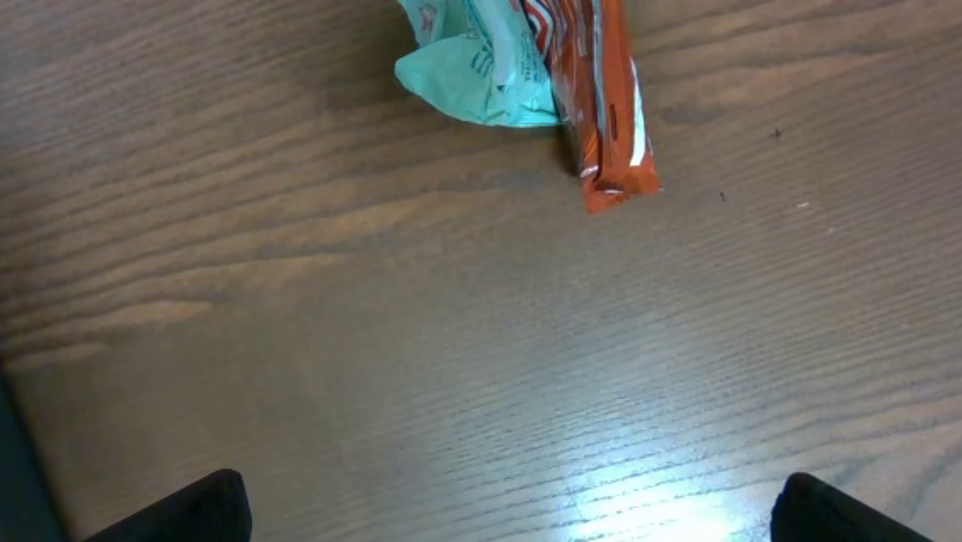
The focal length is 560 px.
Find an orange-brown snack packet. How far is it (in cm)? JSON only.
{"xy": [598, 130], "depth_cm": 23.1}
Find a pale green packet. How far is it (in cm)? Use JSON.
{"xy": [474, 70], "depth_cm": 22.3}
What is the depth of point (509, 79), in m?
0.23
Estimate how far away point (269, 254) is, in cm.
27.4
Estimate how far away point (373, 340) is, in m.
0.28
